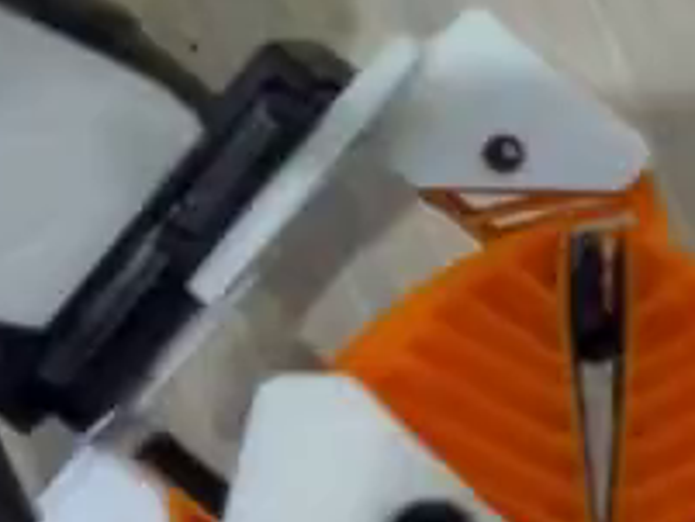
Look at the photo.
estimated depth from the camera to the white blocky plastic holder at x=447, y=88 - 27.2 cm.
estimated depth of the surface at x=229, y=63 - 46.8 cm.
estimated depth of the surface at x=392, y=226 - 46.5 cm.
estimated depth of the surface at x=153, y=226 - 27.6 cm.
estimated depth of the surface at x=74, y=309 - 28.2 cm.
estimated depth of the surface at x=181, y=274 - 28.3 cm.
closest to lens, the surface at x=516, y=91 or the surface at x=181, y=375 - The surface at x=516, y=91.
